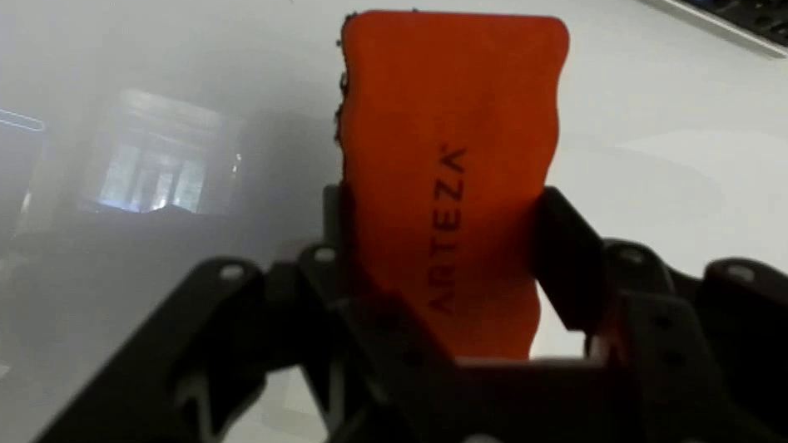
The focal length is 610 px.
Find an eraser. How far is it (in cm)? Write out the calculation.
Location: (455, 182)
Edges: (342, 180), (542, 189)
Size in the image = sqrt((542 - 342)**2 + (189 - 180)**2) = 200 px
Physical size ~ 5.0 cm
Depth = focal length * physical size / size in the image = 610 * 5.0 / 200 = 15.2 cm
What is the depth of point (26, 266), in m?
0.220
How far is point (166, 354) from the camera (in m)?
0.094
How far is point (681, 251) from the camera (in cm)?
31.1
